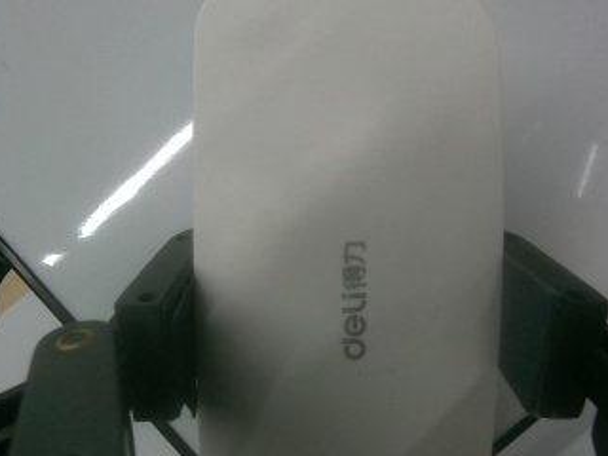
What's the distance to the point at (206,168) from the camera position in mm? Roughly is fine.
80 mm.

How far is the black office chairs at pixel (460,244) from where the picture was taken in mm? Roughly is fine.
The camera can't see the black office chairs from here.

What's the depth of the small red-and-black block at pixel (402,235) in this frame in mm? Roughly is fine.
I can't find the small red-and-black block in this picture.

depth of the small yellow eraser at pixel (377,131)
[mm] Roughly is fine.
I can't tell, because I don't see any small yellow eraser.

Does this frame include the eraser? Answer yes or no.
Yes.

